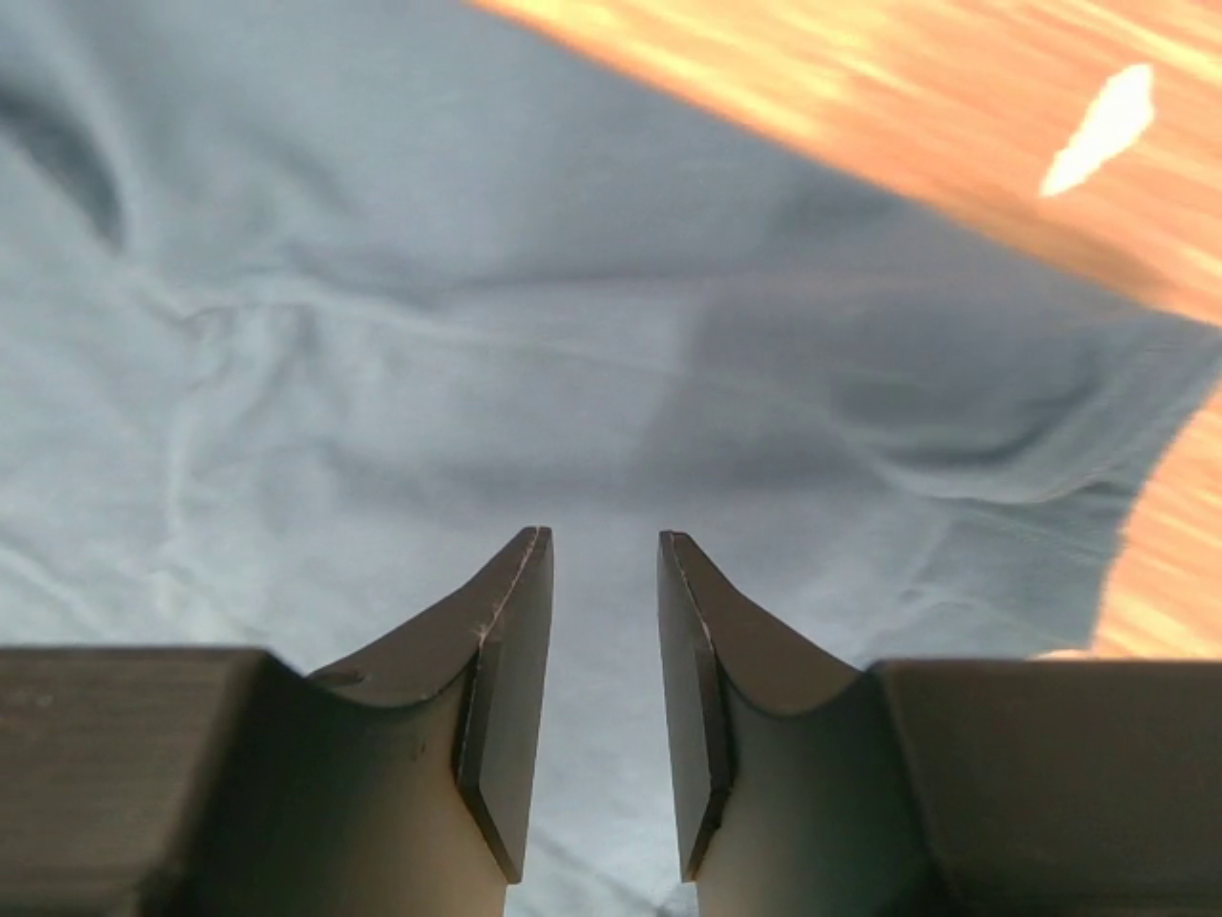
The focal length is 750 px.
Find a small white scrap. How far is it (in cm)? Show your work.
Pixel: (1117, 119)
Edges: (1082, 121), (1123, 150)
Size in pixels = sqrt((1123 - 1082)^2 + (150 - 121)^2) = 50 px
Actual size: about 1.1 cm
Depth = focal length * actual size / size in pixels = 750 * 1.1 / 50 = 16.5 cm
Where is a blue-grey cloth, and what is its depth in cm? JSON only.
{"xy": [379, 287], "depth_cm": 21.3}
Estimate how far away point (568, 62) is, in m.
0.19
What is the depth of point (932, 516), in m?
0.19
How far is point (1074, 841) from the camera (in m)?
0.03
